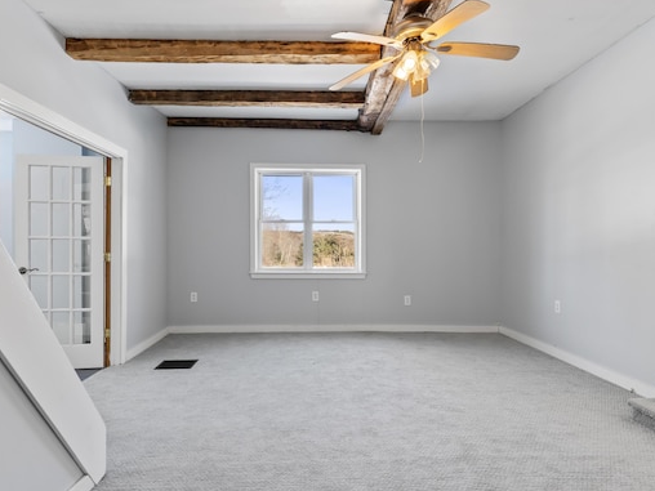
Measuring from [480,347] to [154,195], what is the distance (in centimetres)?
410

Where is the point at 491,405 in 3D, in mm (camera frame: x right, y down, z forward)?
(1147, 1119, 2826)

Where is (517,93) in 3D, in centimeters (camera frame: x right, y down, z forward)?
(202, -162, 437)

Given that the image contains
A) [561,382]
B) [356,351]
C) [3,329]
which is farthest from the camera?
[356,351]

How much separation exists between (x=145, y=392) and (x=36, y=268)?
1.62 metres

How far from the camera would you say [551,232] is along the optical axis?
4230 millimetres

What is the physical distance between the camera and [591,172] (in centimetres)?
362

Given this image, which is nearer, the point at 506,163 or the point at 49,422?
the point at 49,422

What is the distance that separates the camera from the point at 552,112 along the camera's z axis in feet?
13.7

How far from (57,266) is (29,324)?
2602 millimetres

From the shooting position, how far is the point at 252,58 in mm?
3214

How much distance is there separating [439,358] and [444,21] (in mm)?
2977

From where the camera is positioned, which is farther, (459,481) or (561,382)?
(561,382)

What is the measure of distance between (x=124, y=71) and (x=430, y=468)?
3.97 metres

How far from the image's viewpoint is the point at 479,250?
531 cm

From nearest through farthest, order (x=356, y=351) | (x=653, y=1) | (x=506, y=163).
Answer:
(x=653, y=1)
(x=356, y=351)
(x=506, y=163)

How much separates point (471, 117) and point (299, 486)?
15.5ft

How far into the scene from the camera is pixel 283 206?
538 centimetres

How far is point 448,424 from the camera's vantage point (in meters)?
2.51

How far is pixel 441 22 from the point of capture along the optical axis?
2.23 metres

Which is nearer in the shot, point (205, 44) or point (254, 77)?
point (205, 44)

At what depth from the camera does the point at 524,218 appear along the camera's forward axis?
477 centimetres

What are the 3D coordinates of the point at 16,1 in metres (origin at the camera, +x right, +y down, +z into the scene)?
(-1.98, -1.55, 2.56)
